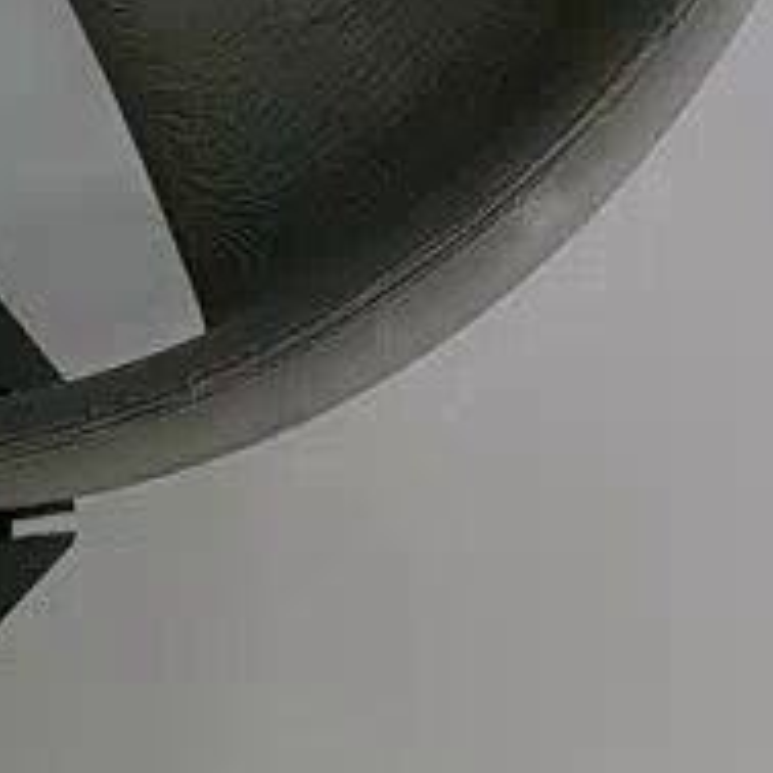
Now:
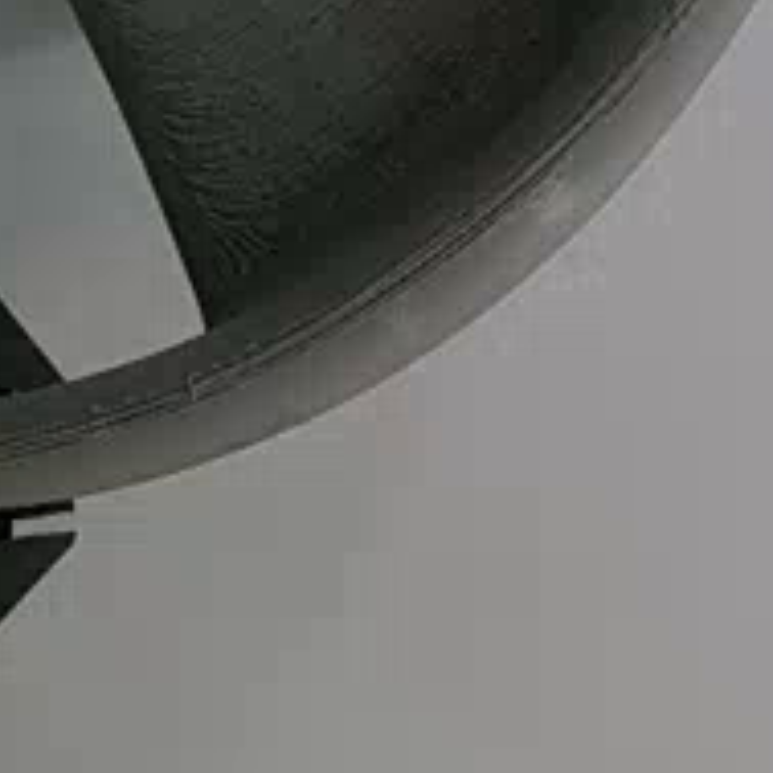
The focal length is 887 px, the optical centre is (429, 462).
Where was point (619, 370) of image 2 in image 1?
[725, 546]
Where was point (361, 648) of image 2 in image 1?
[519, 752]
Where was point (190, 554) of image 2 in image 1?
[391, 670]
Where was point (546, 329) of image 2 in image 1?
[671, 512]
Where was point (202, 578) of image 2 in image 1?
[399, 689]
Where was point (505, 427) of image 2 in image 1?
[638, 585]
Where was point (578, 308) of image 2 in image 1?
[696, 499]
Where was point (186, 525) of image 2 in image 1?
[390, 647]
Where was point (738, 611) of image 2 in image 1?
out of view
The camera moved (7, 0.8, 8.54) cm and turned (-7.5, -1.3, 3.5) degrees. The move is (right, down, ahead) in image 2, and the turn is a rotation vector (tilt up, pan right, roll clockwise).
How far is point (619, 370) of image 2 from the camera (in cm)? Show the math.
In image 1: (725, 546)
Lens distortion: small
With the camera's turn undone = (725, 546) rotated by (7.5, 1.3, -3.5) degrees = (748, 411)
Parallax in x = 748 - 619 = 129 px
Pixels from centre = 748 - 429 = 319 px
Depth = (focal length × move right - pixels from centre × move ahead) / parallax = (887 × 7 - 319 × 8.54) / 129 = (6209 - 2724.26) / 129 = 3484.74 / 129 = 27.0 cm
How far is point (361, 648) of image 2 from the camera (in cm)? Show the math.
In image 1: (519, 752)
Lens distortion: small
With the camera's turn undone = (519, 752) rotated by (7.5, 1.3, -3.5) degrees = (550, 622)
Parallax in x = 550 - 361 = 189 px
Pixels from centre = 550 - 429 = 121 px
Depth = (focal length × move right - pixels from centre × move ahead) / parallax = (887 × 7 - 121 × 8.54) / 189 = (6209 - 1033.34) / 189 = 5175.66 / 189 = 27.4 cm
